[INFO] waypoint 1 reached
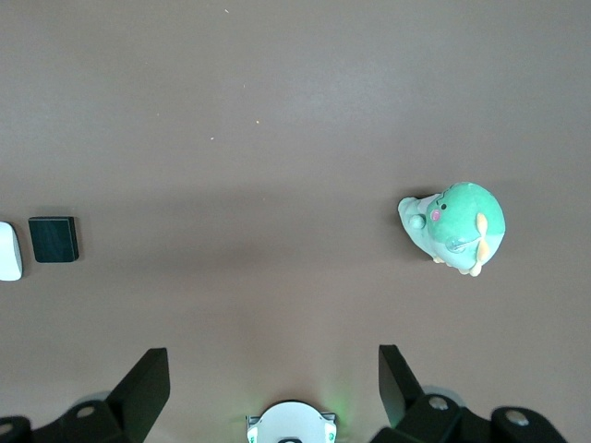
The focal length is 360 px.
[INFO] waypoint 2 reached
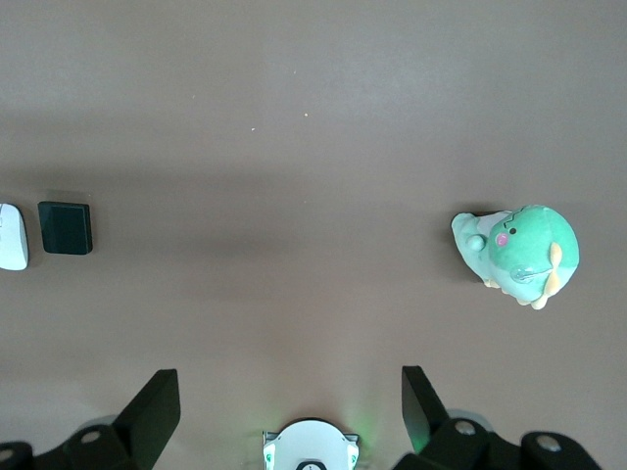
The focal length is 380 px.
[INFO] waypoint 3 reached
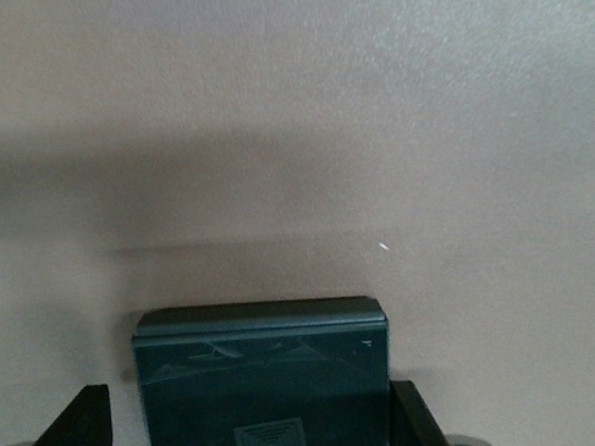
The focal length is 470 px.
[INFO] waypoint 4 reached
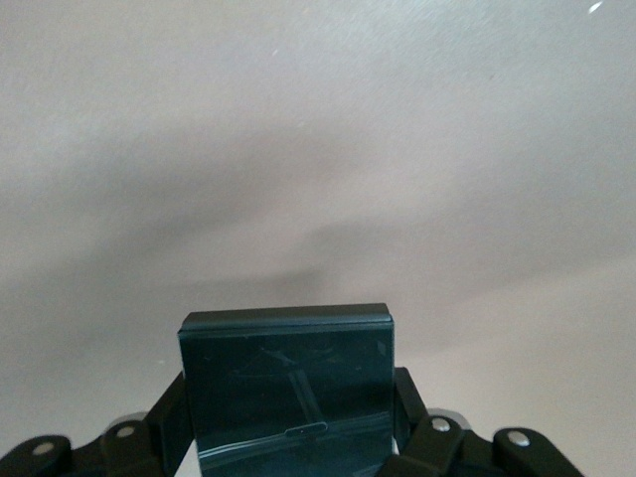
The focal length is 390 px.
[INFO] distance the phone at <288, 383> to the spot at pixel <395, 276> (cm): 10
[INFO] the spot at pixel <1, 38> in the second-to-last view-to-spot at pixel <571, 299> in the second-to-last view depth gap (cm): 3
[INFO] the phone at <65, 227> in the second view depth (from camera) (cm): 60
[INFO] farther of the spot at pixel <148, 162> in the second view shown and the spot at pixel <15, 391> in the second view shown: spot at pixel <15, 391> in the second view shown
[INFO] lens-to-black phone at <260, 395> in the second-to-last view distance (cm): 13
